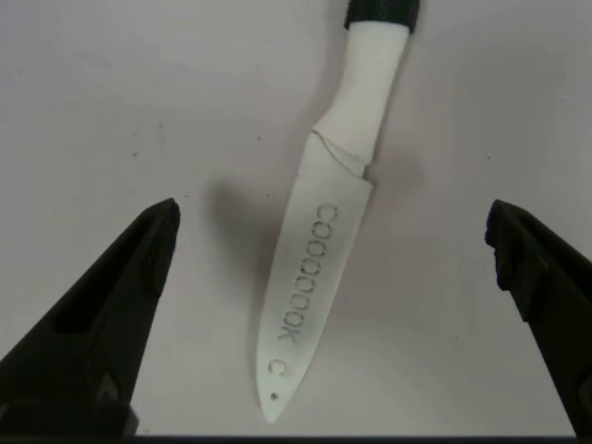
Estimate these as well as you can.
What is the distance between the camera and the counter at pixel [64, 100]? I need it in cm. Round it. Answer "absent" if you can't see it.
13 cm
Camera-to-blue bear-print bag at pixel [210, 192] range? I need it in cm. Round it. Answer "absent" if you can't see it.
absent
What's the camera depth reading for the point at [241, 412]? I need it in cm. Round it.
16 cm
